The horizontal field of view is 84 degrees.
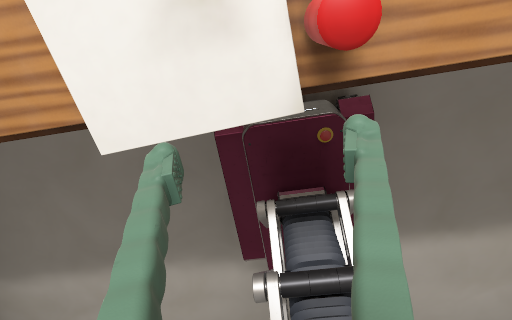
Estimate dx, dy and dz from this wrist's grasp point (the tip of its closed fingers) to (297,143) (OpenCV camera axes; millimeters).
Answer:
(126, -43, 712)

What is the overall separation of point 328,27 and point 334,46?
17 mm

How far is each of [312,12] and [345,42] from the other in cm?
4.9

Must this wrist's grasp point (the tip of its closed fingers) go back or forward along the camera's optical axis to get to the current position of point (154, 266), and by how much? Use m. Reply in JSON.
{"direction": "back", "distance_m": 0.086}

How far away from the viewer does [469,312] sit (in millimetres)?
1552

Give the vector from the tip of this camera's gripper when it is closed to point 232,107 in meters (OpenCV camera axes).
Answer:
(-0.032, -0.058, 0.184)

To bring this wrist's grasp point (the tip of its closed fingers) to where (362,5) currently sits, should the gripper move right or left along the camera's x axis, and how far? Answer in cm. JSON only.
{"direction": "right", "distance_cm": 8.1}

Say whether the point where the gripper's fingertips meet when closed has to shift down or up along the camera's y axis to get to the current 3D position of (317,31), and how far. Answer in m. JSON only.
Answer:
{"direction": "up", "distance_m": 0.103}

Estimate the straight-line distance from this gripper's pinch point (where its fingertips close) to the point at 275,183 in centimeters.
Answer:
77.9

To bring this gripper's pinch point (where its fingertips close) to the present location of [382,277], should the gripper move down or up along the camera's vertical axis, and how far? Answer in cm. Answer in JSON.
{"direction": "down", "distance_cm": 3.5}

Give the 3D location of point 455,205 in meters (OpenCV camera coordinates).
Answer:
(0.884, 0.202, 1.271)

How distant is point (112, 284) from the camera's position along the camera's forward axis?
0.081 metres

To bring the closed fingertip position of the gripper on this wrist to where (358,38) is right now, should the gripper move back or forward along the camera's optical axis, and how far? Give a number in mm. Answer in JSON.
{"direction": "forward", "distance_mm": 63}

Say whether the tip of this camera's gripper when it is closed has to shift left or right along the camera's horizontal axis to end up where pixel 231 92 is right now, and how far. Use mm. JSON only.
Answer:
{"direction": "left", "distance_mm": 32}

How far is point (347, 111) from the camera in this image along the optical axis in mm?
921

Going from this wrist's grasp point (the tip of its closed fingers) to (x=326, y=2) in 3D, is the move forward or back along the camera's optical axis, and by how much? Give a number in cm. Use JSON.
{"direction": "forward", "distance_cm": 5.4}

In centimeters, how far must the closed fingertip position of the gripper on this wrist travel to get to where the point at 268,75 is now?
19.1

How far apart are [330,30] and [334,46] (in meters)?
0.014

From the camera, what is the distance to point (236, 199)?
1056mm

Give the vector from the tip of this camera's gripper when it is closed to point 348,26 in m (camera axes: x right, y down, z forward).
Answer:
(0.072, -0.101, 0.059)
